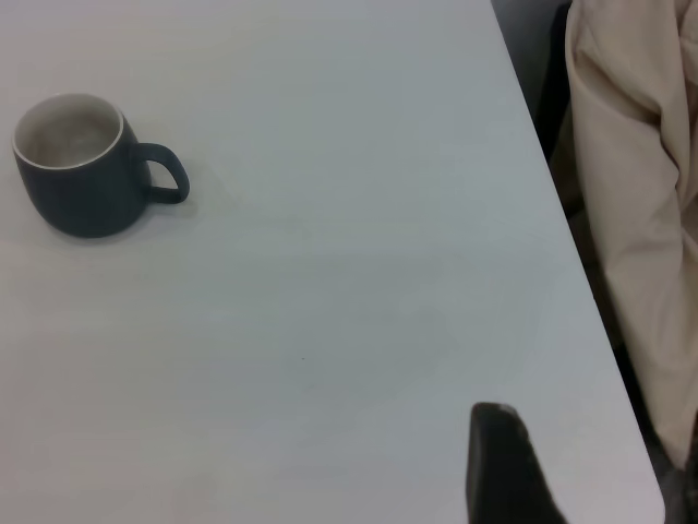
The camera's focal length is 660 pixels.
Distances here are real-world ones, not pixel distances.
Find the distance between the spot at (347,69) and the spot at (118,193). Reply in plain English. Estimated: 27.3 cm.
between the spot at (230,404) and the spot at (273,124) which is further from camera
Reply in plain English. I'd go with the spot at (273,124).
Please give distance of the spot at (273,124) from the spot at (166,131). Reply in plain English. Looks like 9.8 cm.
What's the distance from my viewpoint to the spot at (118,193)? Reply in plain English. It's about 51.7 cm away.
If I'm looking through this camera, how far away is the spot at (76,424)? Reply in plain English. Looks like 46.6 cm.
